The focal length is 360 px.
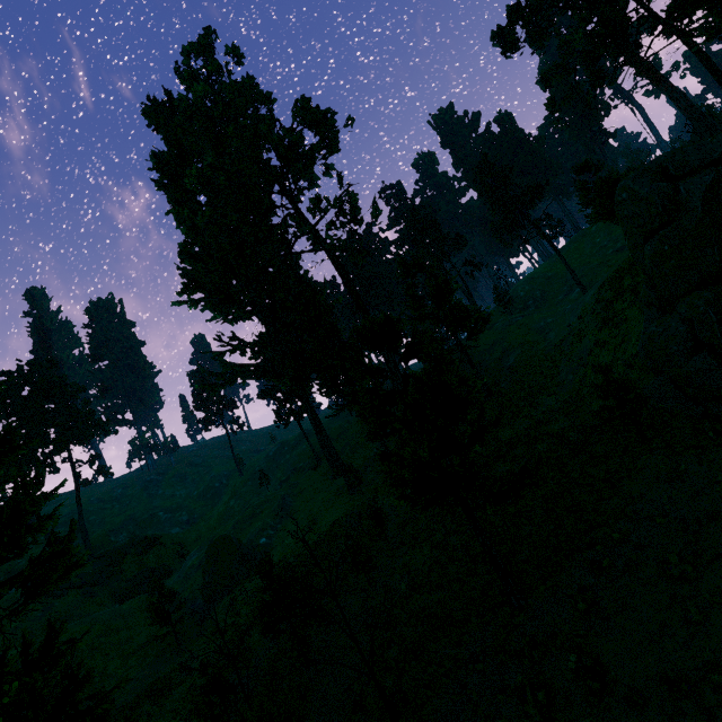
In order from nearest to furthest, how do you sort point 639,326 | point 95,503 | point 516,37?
point 639,326 < point 516,37 < point 95,503

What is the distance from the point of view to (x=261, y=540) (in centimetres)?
3925

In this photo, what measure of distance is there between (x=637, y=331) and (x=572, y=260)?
5074 centimetres

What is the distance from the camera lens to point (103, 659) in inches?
1305

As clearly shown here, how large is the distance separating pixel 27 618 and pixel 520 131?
110 m

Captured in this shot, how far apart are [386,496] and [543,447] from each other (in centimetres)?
1778

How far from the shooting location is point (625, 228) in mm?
18844

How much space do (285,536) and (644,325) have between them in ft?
121

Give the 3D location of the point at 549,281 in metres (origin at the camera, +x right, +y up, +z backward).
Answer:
(32.24, 13.57, -61.59)

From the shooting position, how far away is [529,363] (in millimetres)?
35344

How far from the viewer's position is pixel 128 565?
2067 inches

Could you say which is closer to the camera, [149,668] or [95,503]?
[149,668]

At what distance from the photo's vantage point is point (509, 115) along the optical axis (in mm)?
73812

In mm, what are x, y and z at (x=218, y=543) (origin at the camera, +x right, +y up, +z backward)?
(-14985, -19131, -37906)

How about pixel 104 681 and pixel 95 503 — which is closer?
pixel 104 681

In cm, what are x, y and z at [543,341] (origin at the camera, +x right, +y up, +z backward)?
(1930, 209, -3825)

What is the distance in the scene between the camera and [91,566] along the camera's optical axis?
51312mm

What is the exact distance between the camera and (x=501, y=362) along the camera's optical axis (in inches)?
1587

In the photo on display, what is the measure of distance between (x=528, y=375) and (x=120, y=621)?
48.1 meters

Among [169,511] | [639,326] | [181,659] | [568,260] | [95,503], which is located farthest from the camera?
[95,503]

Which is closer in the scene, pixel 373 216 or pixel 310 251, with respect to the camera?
pixel 373 216

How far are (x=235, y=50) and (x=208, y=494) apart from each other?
73.7m

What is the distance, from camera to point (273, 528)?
41.2 m
